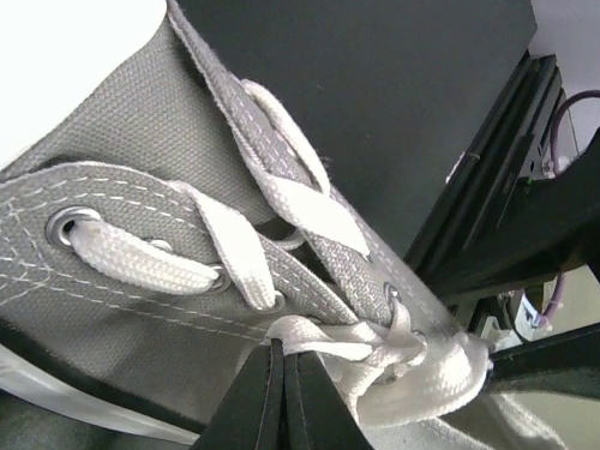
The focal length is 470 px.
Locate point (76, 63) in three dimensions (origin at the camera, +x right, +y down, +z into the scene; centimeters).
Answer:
(-3.8, -2.8, 7.7)

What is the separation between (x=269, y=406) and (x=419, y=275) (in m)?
0.217

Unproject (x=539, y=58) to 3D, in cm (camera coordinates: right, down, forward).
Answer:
(28.9, -20.2, 57.0)

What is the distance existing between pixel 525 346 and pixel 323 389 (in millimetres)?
91

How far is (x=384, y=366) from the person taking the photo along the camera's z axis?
116mm

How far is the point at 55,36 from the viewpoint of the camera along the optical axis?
0.076 metres

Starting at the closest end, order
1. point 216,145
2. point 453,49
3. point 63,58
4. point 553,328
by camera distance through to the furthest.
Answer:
1. point 63,58
2. point 216,145
3. point 453,49
4. point 553,328

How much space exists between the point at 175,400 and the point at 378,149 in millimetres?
169

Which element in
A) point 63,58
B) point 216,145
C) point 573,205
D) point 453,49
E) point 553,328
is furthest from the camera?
point 553,328

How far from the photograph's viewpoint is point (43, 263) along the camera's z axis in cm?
8.0

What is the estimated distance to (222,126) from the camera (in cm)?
9.9

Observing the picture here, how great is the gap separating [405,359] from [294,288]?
0.034 metres

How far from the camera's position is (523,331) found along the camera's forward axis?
1.244ft

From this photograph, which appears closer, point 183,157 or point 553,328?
point 183,157

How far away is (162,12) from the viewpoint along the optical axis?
0.090 meters

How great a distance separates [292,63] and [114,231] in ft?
0.433

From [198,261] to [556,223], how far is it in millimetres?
107

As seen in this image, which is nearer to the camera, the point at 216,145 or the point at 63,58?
the point at 63,58

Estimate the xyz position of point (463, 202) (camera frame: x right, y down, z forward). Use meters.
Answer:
(0.111, -0.016, 0.324)

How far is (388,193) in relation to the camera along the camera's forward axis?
0.245 meters

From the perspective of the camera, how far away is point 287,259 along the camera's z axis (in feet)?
0.344

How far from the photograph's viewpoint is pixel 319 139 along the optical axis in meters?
0.203
